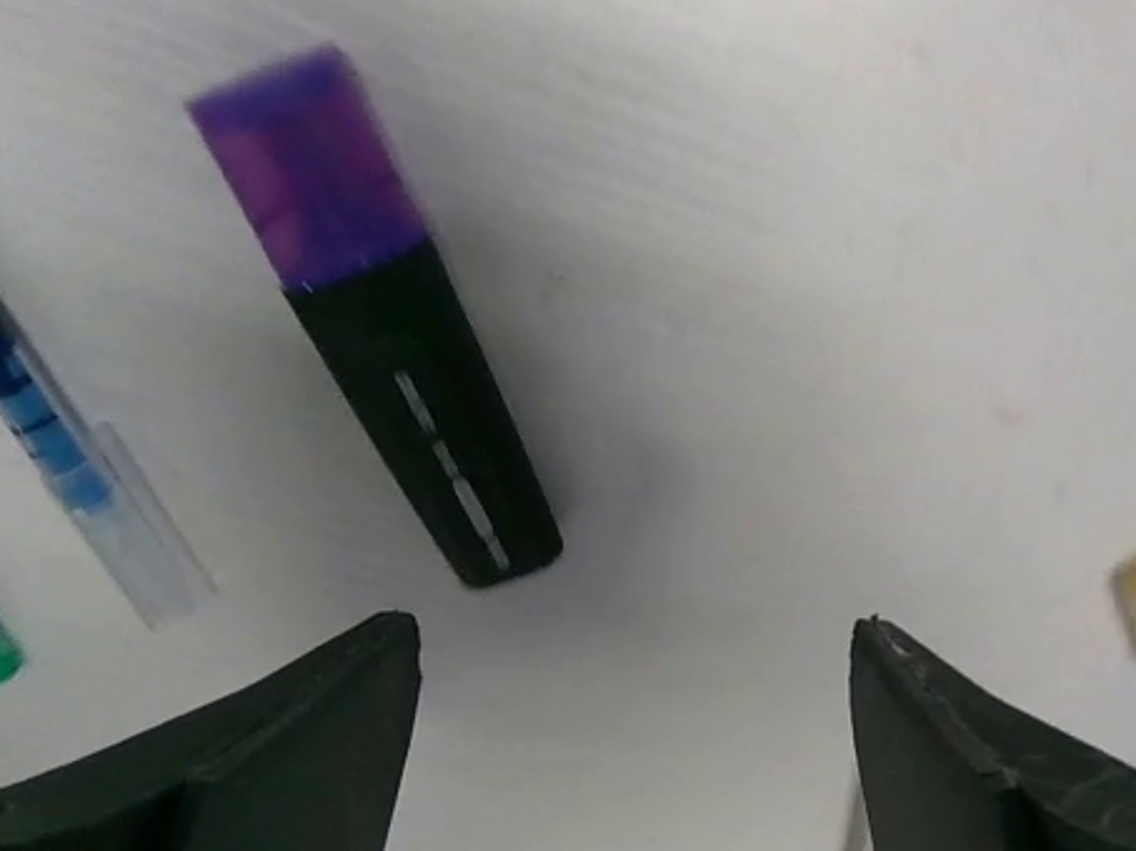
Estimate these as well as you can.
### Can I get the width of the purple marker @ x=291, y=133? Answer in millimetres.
Maybe 26 millimetres.

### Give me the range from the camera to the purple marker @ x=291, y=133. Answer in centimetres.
15.3 centimetres, roughly.

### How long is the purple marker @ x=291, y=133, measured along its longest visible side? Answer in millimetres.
Looks like 103 millimetres.

